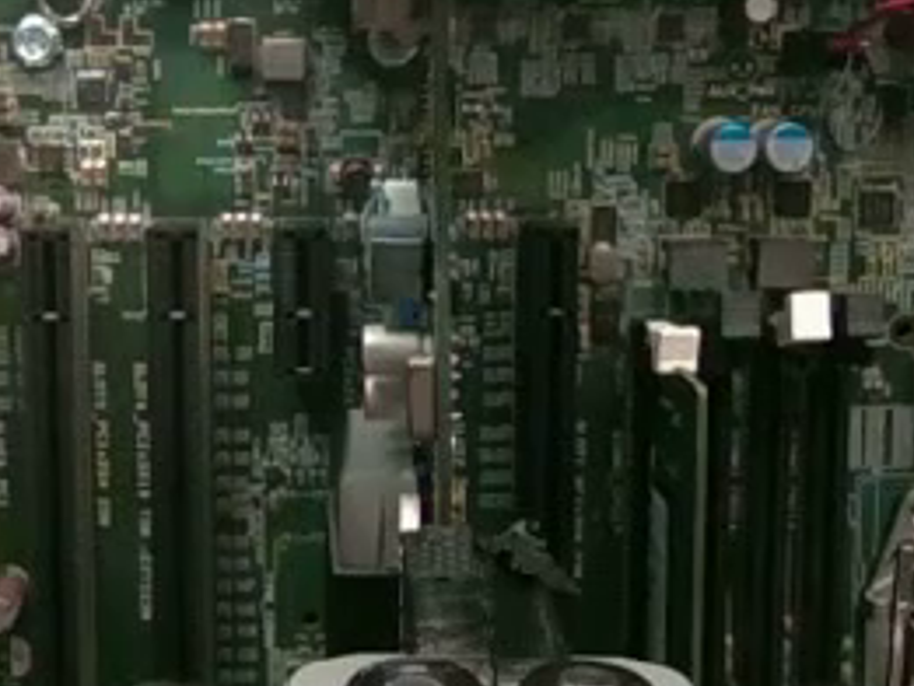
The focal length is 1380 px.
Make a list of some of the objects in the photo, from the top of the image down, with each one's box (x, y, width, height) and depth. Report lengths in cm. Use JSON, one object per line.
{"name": "blue cylindrical capacitor", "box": [756, 119, 60, 56], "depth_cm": 22.6}
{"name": "black RAM slot", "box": [147, 224, 67, 458], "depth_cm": 22.8}
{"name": "black RAM slot", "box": [515, 224, 63, 343], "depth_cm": 23.0}
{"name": "black RAM slot", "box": [616, 322, 49, 340], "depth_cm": 23.5}

